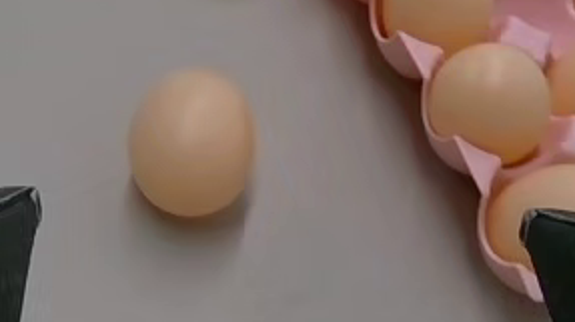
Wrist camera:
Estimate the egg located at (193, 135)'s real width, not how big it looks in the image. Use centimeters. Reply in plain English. The physical width of the egg located at (193, 135) comes out to 4 cm.
